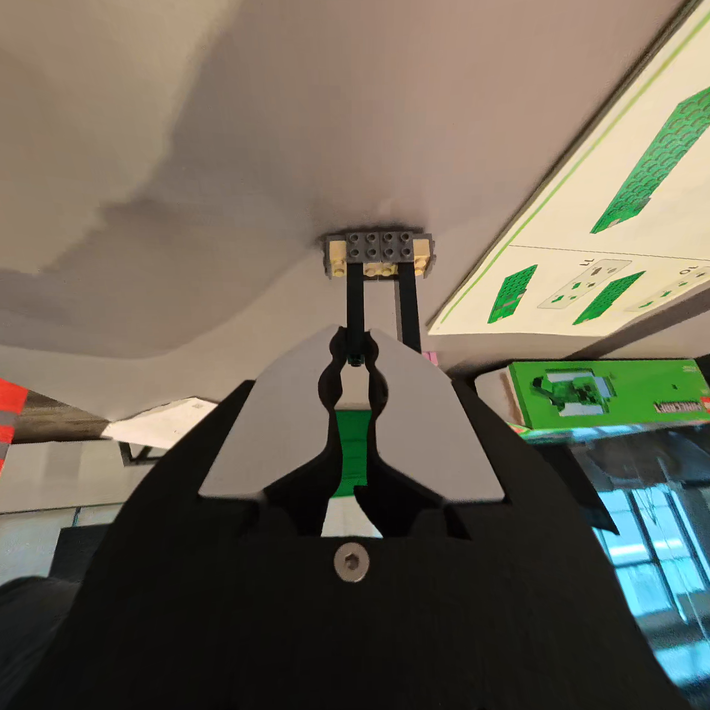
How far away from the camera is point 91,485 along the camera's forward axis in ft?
10.532

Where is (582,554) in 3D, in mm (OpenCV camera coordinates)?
(41, 36, 55)

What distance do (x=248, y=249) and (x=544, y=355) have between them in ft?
1.057

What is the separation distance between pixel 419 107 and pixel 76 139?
0.117m

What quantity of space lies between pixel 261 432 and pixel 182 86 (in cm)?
10.6

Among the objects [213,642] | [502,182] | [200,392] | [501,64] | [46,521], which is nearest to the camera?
[213,642]

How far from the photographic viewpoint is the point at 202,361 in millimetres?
279

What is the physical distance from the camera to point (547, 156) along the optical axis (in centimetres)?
12.1

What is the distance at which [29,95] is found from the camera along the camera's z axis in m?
0.091

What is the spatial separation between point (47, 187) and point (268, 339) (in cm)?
15.0

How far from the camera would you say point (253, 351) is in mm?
267

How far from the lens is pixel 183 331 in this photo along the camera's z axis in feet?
0.738

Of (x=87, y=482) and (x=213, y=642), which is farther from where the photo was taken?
(x=87, y=482)

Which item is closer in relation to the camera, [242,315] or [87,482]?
[242,315]

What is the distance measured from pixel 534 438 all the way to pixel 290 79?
40.9cm

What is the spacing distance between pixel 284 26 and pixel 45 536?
4.667 m

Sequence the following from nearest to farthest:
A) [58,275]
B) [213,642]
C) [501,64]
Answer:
[213,642]
[501,64]
[58,275]

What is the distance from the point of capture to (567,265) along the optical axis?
0.601 ft

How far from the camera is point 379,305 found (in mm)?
215

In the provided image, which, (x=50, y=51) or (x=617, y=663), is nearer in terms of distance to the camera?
(x=617, y=663)

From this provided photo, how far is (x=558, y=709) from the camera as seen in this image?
0.037m

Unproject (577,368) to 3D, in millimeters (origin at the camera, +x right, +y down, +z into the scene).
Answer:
(251, 15, 342)

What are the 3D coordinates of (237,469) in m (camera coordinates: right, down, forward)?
(-0.027, 0.026, 0.068)
